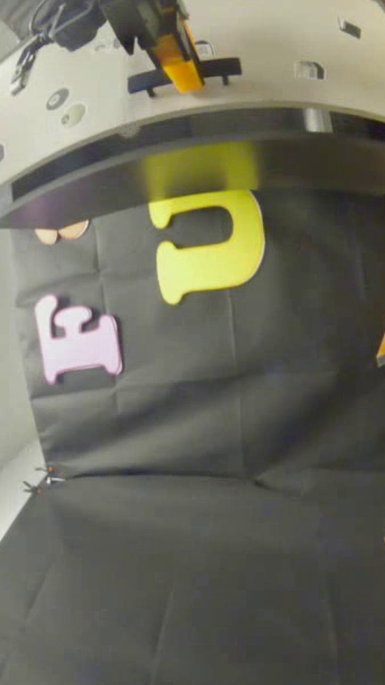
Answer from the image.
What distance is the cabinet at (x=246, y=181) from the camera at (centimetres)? 68.0 cm
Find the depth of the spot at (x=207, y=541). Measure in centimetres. 84.3 cm
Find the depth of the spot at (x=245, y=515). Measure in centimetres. 90.1 cm
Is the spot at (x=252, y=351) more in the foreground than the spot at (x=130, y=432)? Yes
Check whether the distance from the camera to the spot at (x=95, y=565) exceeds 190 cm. No
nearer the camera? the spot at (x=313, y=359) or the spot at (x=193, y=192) The spot at (x=193, y=192)
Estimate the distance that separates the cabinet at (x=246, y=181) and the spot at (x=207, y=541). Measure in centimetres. 86.3 cm
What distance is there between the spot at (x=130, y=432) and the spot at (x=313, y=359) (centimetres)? 66.3 cm
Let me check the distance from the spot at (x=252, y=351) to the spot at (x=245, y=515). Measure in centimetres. 44.9 cm
